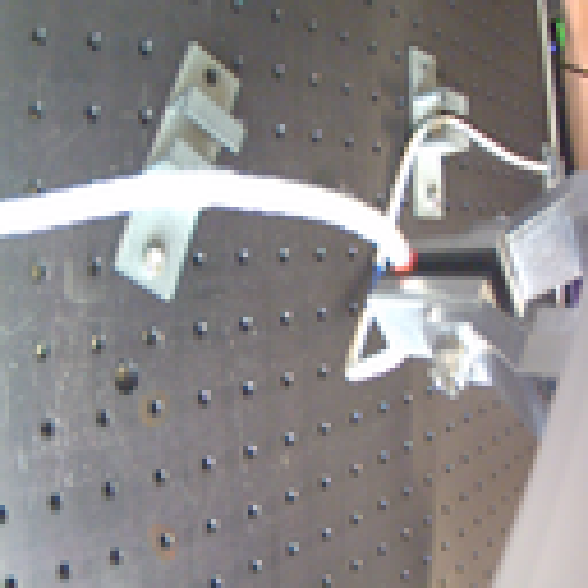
(1) what is distance of the spot at pixel (176, 107) to the camera
(in metres) Round it.
Solution: I'd estimate 0.20m.
(2) how far the spot at pixel (424, 388) from the spot at pixel (176, 107)
(in metres) Round it.
Solution: The distance is about 0.22m.
(3) distance camera the spot at pixel (424, 388)
(in metres) Round it.
Solution: 0.32m.
(4) Is the camera more than 0.1m away from the spot at pixel (231, 369)? Yes or no?
Solution: yes
